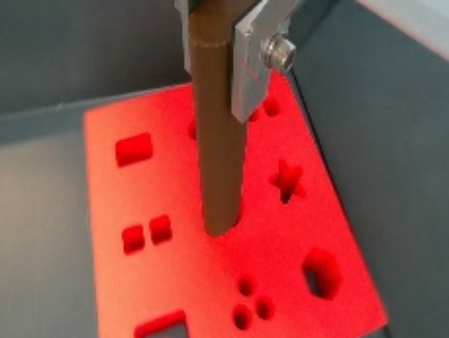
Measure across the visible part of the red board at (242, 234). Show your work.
Physical size: about 23.1 cm
Edge pixels: (94, 247), (346, 226)
Size in pixels = sqrt((346 - 94)^2 + (247 - 226)^2) = 253 px
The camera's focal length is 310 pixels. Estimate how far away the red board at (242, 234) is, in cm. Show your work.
Distance = focal length * physical size / size in pixels = 310 * 23.1 / 253 = 28.3 cm
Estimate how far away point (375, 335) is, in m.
0.297
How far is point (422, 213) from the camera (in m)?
0.290
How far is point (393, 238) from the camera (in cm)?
30.4
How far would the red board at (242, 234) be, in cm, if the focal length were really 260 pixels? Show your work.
Distance = focal length * physical size / size in pixels = 260 * 23.1 / 253 = 23.7 cm
